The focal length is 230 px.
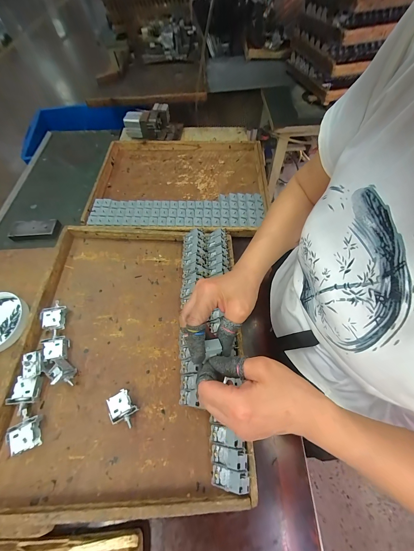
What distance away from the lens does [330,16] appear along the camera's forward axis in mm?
698

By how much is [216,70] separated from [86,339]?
125.9 centimetres

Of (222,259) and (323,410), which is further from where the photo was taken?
(222,259)

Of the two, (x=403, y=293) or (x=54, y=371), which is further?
(x=54, y=371)

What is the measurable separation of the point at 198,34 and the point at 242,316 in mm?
1660

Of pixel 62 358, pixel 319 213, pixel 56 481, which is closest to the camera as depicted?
pixel 319 213

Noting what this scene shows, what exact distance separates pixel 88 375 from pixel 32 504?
16.6 centimetres

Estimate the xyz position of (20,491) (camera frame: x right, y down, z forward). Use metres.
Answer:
(-0.260, 0.302, 0.316)

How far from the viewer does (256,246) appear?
13.41 inches

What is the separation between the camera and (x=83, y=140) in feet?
2.694

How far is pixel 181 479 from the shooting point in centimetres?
34.3

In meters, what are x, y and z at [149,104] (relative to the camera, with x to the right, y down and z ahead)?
(-0.224, -0.670, 0.881)

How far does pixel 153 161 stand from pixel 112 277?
47.6cm

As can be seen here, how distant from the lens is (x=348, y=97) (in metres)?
0.266

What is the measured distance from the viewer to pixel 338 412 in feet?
0.728

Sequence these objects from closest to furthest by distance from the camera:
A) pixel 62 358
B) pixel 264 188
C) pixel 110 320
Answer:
pixel 62 358 → pixel 110 320 → pixel 264 188

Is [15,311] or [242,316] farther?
[15,311]

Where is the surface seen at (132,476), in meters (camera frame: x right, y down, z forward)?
(-0.112, 0.301, 0.337)

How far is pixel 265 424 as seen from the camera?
22.0 cm

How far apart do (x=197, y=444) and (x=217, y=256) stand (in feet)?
1.134

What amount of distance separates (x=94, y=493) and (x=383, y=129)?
55.7 cm

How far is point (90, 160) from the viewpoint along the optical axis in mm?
803

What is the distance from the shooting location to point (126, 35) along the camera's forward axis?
128.9 centimetres
